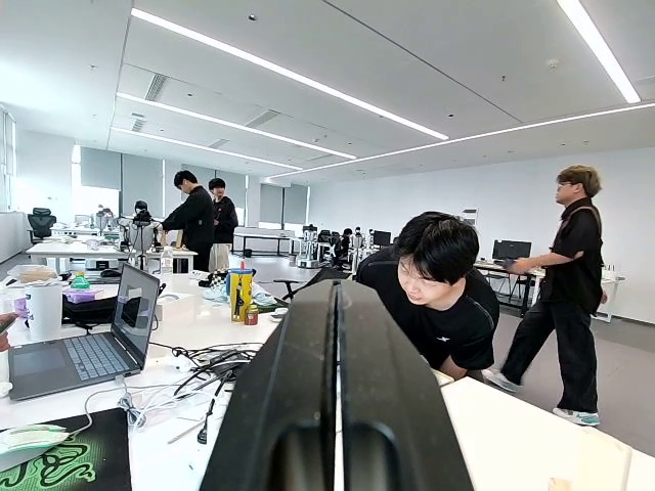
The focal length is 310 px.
1. I need to know: is point (347, 321) nearer the camera than point (503, 453) is?
Yes.
2. Is point (503, 437) nearer to the camera than point (139, 341), or the other way round? Reply in plain English.
Depth-wise, of point (139, 341) and point (503, 437), the nearer is point (503, 437).
3. Please compute the straight-line distance between point (125, 454) and point (503, 453). (Unit: inches) Reply in plain English.
The straight-line distance between point (125, 454) and point (503, 453) is 26.2 inches.
4. Give an estimate of the distance between point (207, 319) and point (503, 437). (Unit: inches) Reply in plain English.
The straight-line distance between point (207, 319) and point (503, 437) is 40.7 inches.
5. Estimate the camera's range to point (125, 454). (Unit: inches) Reply in plain English.
Point (125, 454) appears at a camera distance of 20.2 inches.
6. how far point (474, 300) from point (139, 341)
(Unit: inches) Reply in plain English.
From point (474, 300) to point (139, 341) it is 35.4 inches.
7. For point (474, 300) and point (207, 319), whose distance to the camera is larger? Reply in plain English.
Of point (474, 300) and point (207, 319), the one farther from the camera is point (207, 319).
